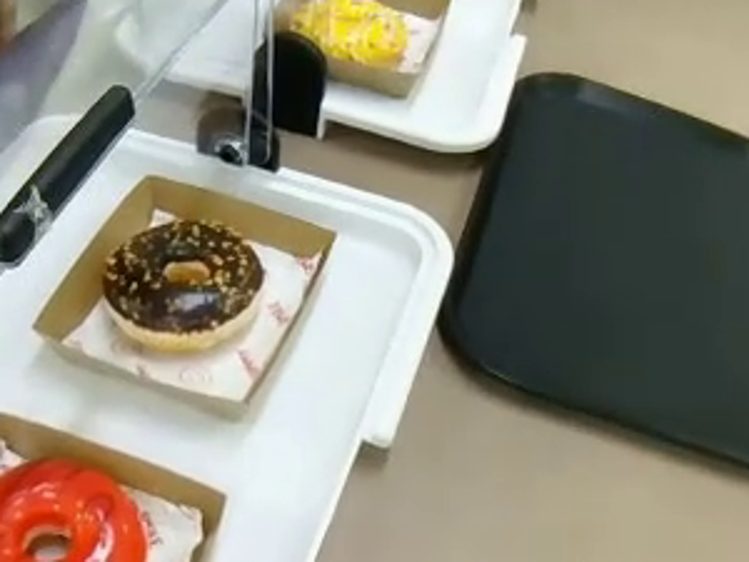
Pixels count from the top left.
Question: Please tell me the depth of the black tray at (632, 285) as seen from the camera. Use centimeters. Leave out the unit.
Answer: 57.4

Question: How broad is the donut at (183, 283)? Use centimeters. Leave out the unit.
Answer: 8.9

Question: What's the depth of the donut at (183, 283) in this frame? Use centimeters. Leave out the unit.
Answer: 51.4

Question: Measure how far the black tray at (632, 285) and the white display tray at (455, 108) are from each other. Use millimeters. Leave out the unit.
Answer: 201

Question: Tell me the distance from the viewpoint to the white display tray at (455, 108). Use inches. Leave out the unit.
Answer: 26.6

